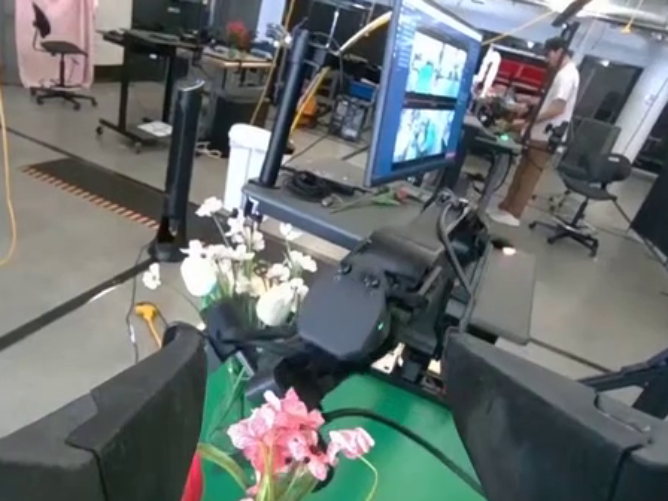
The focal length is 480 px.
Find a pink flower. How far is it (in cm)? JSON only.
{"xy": [351, 442], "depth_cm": 27.3}
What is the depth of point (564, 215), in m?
4.735
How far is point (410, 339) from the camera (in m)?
0.883
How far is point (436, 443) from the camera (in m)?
0.800
